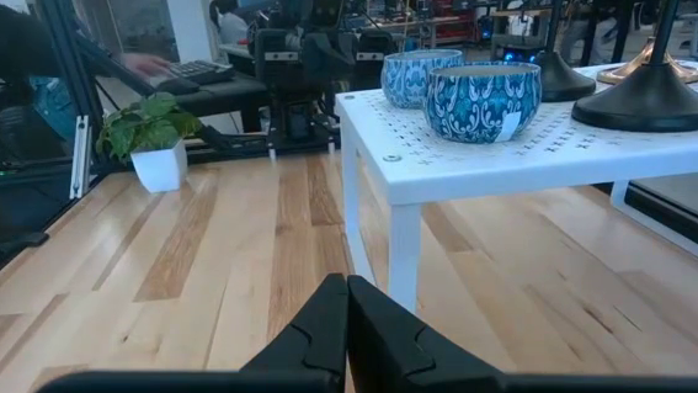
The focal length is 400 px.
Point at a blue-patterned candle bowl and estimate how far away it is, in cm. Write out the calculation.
Pixel: (484, 93)
Edges: (425, 102), (539, 102)
Span in the image = 539 − 425 = 114 px
Physical span ≈ 5.8 cm
Distance = focal length × physical span / span in the image = 400 × 5.8 / 114 = 20.4 cm
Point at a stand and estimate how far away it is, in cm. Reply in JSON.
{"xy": [650, 104], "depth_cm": 21.0}
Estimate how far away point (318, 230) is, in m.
0.467
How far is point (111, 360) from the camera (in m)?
0.314
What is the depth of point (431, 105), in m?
0.225
